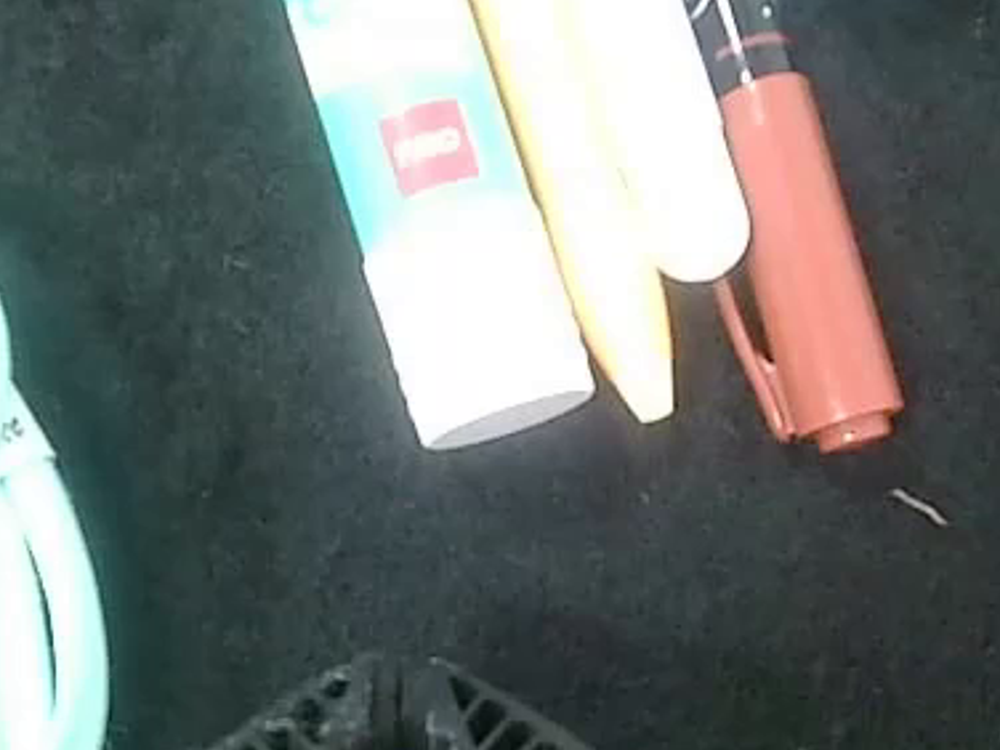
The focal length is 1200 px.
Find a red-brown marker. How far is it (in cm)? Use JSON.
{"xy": [793, 232], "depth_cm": 13.5}
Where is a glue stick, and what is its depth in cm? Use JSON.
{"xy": [424, 179], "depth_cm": 13.0}
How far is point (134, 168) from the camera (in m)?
0.150
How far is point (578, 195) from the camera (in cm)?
13.7
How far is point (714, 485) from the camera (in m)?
0.144
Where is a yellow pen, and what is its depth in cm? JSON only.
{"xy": [567, 208], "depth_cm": 13.7}
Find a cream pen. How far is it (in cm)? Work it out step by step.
Position in the image: (647, 99)
Endpoints: (602, 105), (706, 72)
Apparent size = √((706 - 602)² + (105 - 72)²) = 109 px
True size ≈ 1.2 cm
Distance = focal length · true size / apparent size = 1200 · 1.2 / 109 = 13.2 cm
